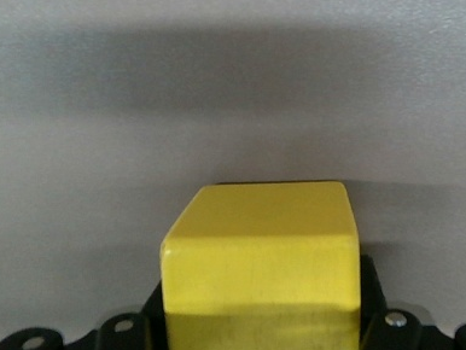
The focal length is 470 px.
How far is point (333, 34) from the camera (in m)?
0.154
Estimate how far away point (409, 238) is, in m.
0.161
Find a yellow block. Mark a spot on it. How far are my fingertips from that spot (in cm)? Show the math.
Where the fingertips would meet: at (272, 278), depth: about 16.4 cm
Yellow block: at (261, 257), depth: about 11.5 cm
Forward = object depth - fingertip depth = 11.5 - 16.4 = -4.9 cm
Right of the fingertips: about 0.0 cm
Down from the fingertips: about -2.3 cm
Total distance = sqrt(forward^2 + right^2 + down^2) = sqrt((-4.9)^2 + 0.0^2 + (-2.3)^2) = 5.4 cm
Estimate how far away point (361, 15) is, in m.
0.153
